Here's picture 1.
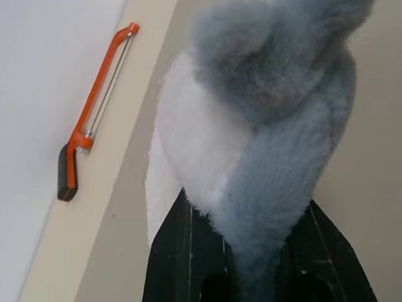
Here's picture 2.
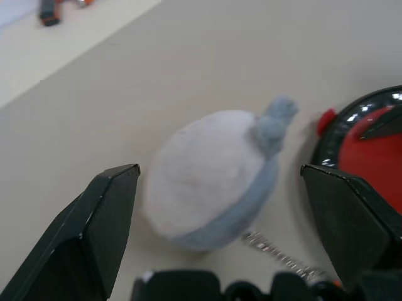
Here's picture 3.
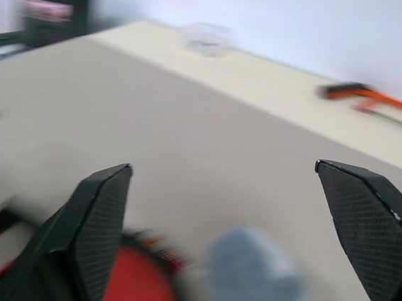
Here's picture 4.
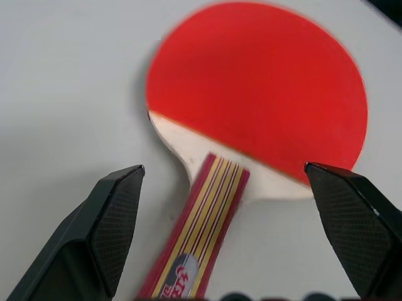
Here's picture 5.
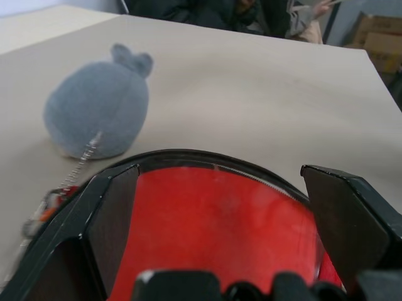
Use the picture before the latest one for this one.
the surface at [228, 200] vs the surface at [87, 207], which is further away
The surface at [228, 200].
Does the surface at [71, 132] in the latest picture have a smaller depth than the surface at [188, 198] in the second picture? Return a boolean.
False
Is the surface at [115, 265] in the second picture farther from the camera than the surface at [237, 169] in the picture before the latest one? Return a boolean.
False
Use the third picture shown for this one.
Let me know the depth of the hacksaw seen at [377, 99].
Roughly 55.7 centimeters.
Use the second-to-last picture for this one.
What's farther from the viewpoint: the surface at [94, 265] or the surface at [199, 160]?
The surface at [199, 160].
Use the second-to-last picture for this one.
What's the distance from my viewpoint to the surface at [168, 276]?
Roughly 12.1 centimeters.
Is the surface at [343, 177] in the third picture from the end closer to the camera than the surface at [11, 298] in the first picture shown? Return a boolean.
True
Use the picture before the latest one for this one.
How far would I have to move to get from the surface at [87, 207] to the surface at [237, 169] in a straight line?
Roughly 10.0 centimeters.
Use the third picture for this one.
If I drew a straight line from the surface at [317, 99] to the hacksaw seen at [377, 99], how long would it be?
Roughly 11.8 centimeters.
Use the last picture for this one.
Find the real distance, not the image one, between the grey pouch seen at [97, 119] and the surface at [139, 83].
Roughly 4.4 centimeters.
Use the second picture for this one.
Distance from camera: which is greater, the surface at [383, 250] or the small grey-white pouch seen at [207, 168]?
The small grey-white pouch seen at [207, 168].
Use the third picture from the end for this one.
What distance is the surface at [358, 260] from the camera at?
Roughly 8.1 centimeters.
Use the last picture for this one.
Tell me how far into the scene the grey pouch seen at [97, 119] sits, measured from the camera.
Roughly 19.9 centimeters.
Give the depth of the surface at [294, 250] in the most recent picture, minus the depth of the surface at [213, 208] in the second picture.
3.4 centimeters.
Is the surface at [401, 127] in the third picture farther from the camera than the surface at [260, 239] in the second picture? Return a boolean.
True
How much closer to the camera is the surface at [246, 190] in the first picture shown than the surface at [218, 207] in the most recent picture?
11.1 centimeters.
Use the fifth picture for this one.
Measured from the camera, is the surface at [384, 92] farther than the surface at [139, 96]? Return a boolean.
True
